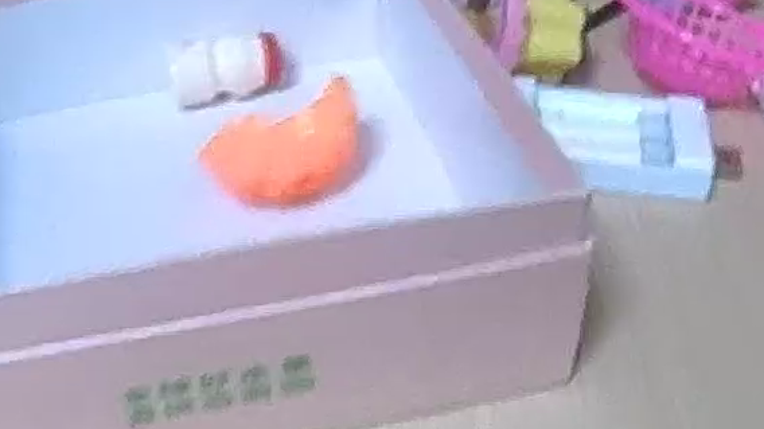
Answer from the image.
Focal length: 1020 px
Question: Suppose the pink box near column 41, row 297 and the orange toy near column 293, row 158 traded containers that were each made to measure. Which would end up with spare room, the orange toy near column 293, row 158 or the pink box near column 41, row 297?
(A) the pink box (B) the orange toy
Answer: (B)

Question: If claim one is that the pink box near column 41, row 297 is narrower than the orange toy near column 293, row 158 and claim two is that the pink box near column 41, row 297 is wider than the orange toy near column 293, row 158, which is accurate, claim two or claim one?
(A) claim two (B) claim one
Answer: (A)

